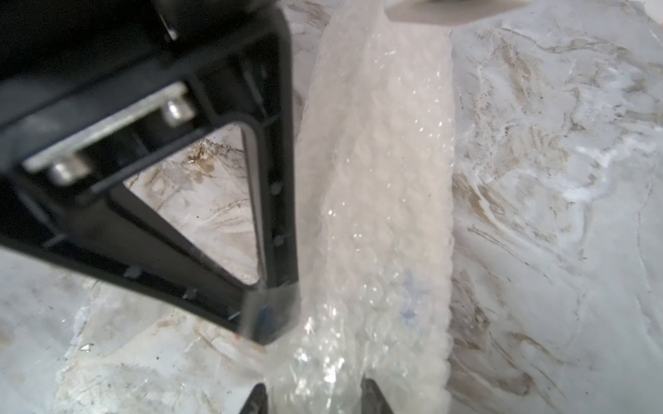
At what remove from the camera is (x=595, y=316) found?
0.19 metres

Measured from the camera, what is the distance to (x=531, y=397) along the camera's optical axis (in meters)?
0.16

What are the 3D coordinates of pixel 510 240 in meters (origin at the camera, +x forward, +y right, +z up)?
(0.202, 0.115, -0.021)

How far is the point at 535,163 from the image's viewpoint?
233 mm

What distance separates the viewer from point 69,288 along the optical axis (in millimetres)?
149

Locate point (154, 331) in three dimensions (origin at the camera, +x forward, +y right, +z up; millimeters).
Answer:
(147, -91, -60)

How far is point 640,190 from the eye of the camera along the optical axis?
236 millimetres

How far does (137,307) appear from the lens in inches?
5.93

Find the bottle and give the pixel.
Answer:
(407, 303)

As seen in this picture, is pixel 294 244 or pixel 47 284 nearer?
pixel 294 244

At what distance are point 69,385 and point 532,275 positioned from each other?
0.846ft

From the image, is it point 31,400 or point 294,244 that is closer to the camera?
point 294,244

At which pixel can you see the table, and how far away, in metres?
(592,191), 0.229 metres

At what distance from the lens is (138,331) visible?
146mm

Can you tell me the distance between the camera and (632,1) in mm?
352

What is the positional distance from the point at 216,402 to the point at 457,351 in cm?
12.8

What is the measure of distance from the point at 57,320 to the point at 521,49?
15.18 inches

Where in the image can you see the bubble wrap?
(385, 181)

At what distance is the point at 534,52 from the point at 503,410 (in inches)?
10.91

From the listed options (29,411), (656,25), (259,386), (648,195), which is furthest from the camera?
(656,25)
